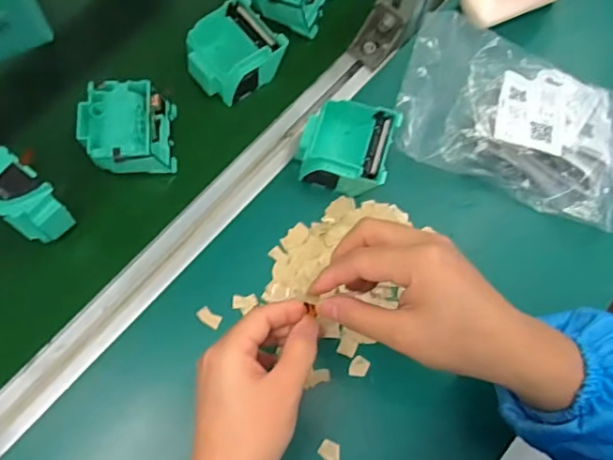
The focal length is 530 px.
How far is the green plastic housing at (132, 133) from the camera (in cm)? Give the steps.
Endpoints: (76, 116), (176, 116)
Actual span ≈ 9.2 cm
Span in the image = 176 - 76 = 100 px
Depth = focal length × actual span / span in the image = 530 × 9.2 / 100 = 48.8 cm
